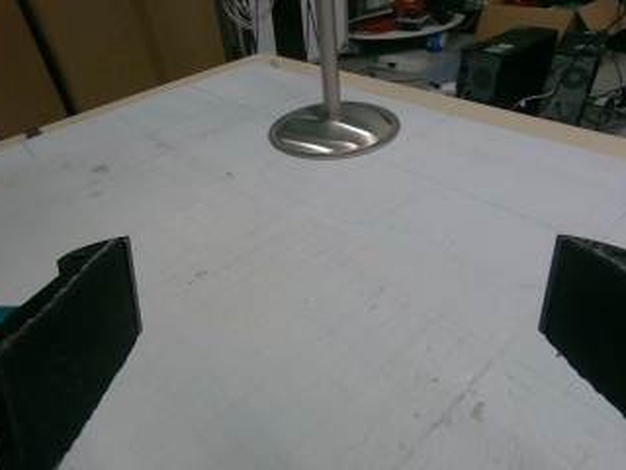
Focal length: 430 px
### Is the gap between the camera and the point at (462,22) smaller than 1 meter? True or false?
false

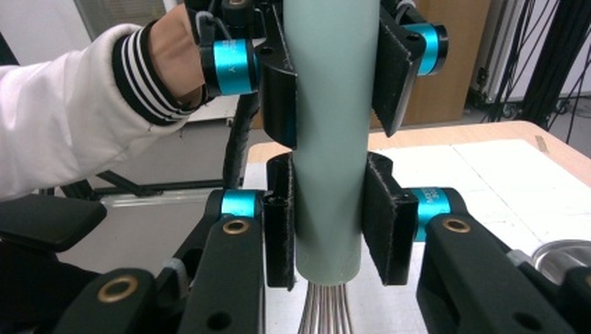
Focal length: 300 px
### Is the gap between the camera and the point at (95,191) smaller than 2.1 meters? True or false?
true

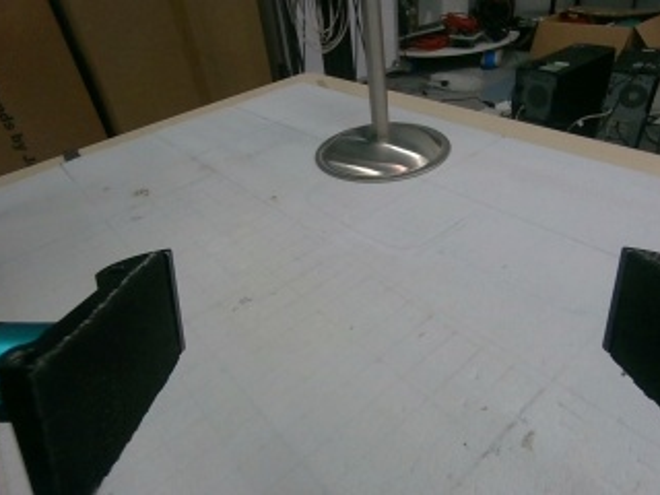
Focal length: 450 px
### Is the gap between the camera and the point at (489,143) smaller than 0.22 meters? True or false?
false

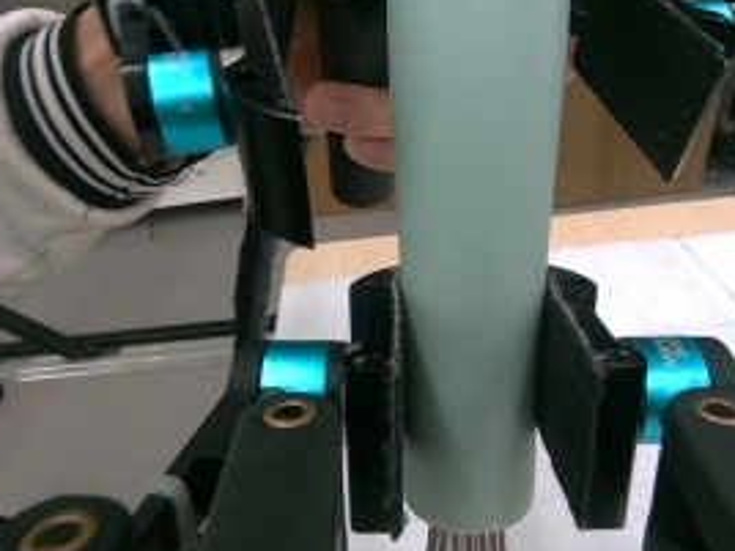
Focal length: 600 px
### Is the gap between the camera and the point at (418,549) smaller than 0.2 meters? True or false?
false

